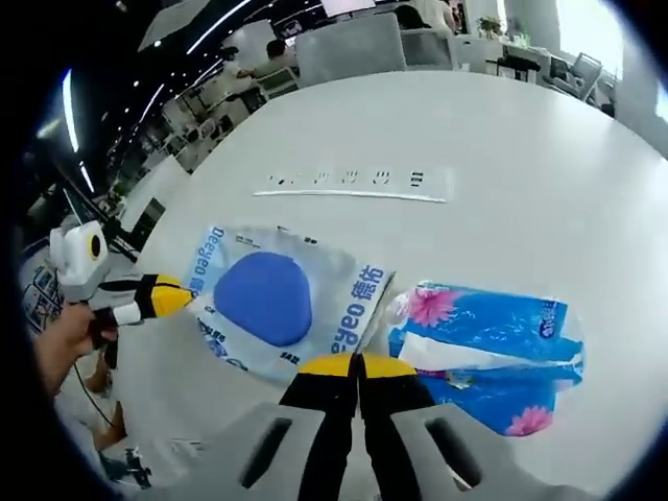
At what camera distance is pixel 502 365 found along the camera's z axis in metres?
0.098

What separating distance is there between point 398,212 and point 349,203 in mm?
61

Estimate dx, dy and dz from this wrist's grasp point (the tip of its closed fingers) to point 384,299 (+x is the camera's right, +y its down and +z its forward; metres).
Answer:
(0.012, -0.020, 0.043)

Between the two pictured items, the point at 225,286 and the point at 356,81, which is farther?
the point at 356,81

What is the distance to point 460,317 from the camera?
0.135 metres

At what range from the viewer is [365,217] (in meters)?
0.235

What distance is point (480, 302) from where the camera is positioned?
0.447 feet

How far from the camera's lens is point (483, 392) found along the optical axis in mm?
104

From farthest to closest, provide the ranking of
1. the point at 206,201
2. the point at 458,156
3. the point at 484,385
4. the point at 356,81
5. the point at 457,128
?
the point at 356,81 > the point at 206,201 > the point at 457,128 > the point at 458,156 > the point at 484,385

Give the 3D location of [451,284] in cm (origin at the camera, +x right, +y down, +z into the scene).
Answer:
(8.1, 2.5, 17.3)

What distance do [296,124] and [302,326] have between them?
0.469m

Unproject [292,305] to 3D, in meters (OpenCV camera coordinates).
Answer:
(-0.054, 0.045, 0.184)

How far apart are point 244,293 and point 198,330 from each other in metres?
0.109

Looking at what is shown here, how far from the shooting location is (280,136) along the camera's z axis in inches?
17.22

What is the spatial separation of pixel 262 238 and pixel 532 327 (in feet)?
0.857

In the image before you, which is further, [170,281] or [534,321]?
[170,281]

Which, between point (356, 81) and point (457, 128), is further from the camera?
point (356, 81)

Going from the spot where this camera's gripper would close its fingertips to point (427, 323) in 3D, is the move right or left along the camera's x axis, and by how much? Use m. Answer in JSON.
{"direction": "right", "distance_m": 0.039}

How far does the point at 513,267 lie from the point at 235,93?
11.722 ft

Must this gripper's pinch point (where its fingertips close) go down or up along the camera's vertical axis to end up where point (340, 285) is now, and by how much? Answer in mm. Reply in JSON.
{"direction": "up", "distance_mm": 29}

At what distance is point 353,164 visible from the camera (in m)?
0.292

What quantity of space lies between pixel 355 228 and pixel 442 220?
9.0 centimetres

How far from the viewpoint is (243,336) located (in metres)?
0.182

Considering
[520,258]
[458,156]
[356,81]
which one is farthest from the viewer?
[356,81]

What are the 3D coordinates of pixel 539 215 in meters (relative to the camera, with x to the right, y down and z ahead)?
(0.201, -0.042, 0.176)

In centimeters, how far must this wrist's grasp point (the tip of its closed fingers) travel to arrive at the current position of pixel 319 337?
5.6

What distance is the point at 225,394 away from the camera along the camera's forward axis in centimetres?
16.9
